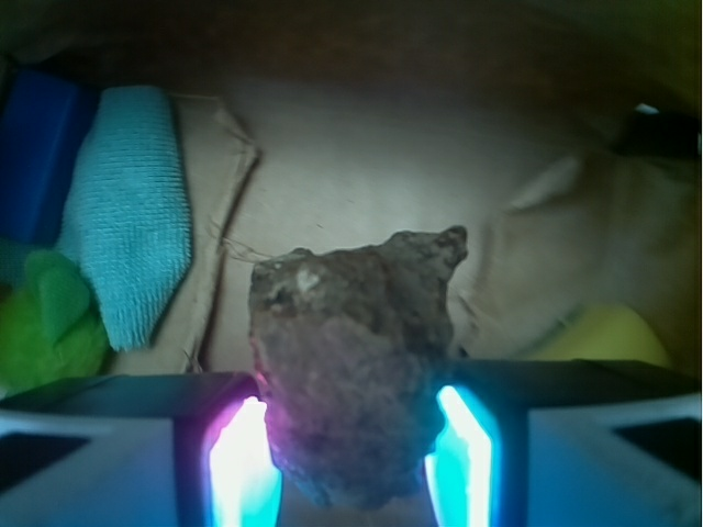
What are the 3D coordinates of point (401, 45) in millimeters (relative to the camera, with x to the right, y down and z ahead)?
(23, -76, 120)

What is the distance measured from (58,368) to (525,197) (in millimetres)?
177

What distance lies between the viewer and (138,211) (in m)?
0.125

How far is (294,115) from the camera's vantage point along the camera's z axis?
14.1 cm

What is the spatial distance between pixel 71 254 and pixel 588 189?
19.2 cm

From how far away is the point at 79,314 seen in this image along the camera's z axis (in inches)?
4.67

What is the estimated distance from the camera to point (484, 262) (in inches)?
5.44

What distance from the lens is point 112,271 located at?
123mm

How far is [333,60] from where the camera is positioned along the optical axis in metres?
0.129

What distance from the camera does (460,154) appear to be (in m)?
0.139

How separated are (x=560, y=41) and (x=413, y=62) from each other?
4.7 cm

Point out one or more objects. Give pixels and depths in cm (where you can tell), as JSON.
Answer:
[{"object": "rock", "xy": [356, 340]}, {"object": "yellow sponge", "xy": [616, 335], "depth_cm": 11.4}]

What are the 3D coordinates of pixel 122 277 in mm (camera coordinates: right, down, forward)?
(-74, 3, 125)

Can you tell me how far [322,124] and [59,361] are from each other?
0.126m

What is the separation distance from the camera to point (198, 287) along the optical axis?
14.0 centimetres
